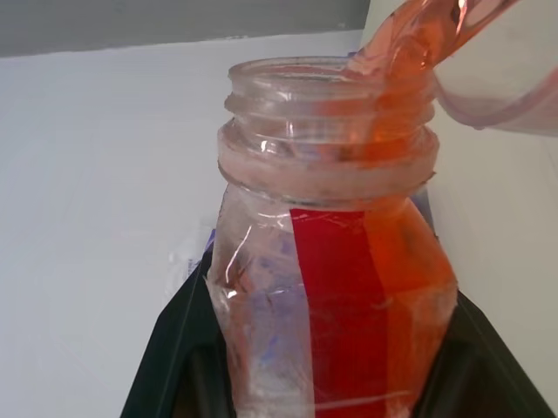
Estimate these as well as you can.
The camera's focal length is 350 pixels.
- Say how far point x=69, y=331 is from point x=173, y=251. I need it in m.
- 0.166 m
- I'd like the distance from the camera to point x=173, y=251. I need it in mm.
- 493 mm
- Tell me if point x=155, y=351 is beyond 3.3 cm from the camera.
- yep
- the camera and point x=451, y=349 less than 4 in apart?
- yep
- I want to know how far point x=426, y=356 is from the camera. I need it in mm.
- 65 mm
